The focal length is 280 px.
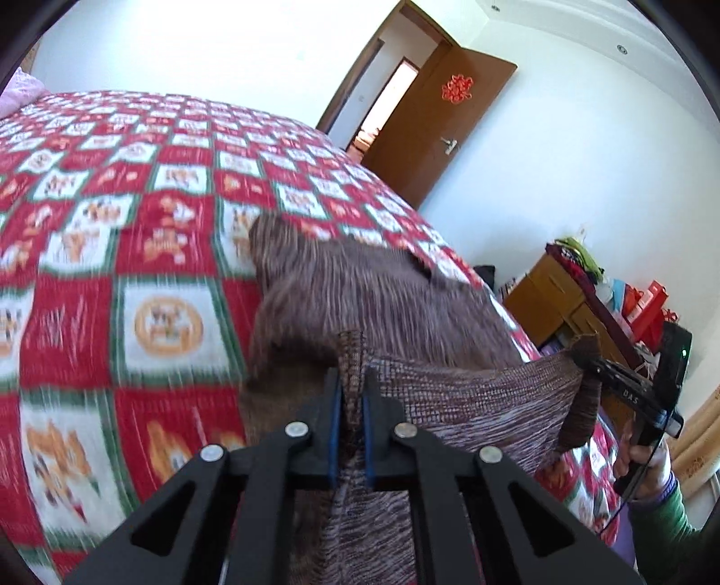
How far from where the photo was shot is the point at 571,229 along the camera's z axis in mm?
1359

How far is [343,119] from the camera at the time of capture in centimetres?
348.0

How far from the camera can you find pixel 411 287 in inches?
13.35

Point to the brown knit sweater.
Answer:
(472, 396)

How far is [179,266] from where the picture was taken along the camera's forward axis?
20.0cm

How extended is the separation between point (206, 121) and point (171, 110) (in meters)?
0.17

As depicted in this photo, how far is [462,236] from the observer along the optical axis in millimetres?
2071

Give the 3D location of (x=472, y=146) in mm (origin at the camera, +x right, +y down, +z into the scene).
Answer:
(1026, -1368, 1894)

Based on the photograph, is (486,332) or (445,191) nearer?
(486,332)

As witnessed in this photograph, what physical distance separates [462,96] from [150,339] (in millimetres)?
2723

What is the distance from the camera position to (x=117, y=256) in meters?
0.17

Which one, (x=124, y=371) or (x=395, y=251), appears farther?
(x=395, y=251)

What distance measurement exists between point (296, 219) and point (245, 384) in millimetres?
267

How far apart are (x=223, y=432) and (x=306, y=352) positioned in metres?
0.08

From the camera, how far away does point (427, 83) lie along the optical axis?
198.9 cm

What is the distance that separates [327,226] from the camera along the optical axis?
399mm

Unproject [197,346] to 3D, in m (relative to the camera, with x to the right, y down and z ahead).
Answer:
(-0.104, 0.026, 0.163)

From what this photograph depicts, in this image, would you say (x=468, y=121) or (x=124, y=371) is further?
(x=468, y=121)
